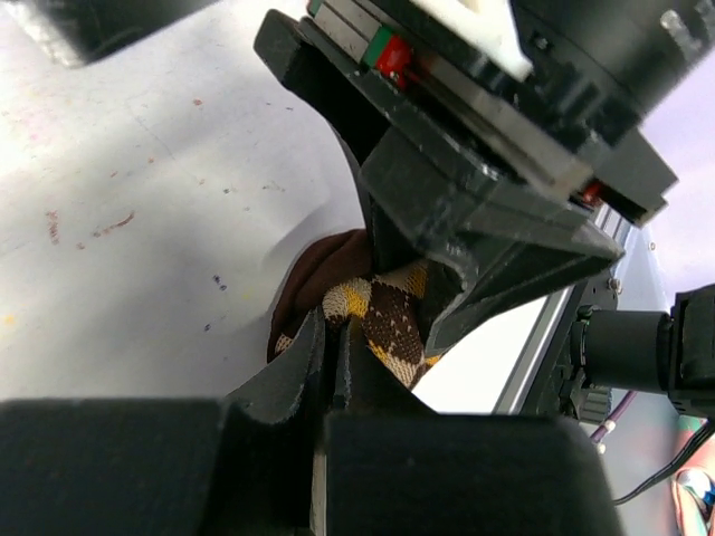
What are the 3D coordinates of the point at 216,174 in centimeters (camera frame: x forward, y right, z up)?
(15.5, -5.0, 3.4)

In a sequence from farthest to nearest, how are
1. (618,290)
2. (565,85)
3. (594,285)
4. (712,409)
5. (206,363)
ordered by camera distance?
(618,290) → (594,285) → (712,409) → (206,363) → (565,85)

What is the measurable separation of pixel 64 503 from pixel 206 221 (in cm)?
13.1

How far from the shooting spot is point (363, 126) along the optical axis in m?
0.112

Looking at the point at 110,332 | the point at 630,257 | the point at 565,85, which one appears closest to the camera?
the point at 565,85

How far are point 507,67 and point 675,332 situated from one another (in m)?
0.323

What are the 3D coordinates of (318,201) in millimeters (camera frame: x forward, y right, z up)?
(187, -16, 30)

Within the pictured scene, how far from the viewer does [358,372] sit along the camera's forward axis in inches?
3.64

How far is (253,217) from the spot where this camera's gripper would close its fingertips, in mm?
52

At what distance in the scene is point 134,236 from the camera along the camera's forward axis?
136 millimetres

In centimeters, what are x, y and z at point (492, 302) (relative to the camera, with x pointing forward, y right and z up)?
(15.1, 4.7, -1.1)

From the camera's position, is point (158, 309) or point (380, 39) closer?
point (380, 39)

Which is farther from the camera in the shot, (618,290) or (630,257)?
(630,257)

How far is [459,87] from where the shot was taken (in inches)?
2.77

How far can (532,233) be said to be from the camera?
8.5cm

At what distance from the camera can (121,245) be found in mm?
133

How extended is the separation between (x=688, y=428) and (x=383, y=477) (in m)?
0.818

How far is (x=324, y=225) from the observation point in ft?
0.620

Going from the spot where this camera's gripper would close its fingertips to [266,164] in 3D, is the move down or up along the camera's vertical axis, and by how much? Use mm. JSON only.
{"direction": "up", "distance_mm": 59}

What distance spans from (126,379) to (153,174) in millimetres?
65

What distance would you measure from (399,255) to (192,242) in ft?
0.239

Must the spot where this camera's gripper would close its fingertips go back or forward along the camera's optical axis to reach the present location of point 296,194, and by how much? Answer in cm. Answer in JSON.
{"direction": "forward", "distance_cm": 3.0}

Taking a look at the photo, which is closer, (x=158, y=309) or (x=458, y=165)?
(x=458, y=165)

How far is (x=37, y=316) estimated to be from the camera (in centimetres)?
11.7

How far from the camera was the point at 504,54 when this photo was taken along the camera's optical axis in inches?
2.50

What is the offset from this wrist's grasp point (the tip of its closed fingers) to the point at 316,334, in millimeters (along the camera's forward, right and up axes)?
(-31, -5, 0)
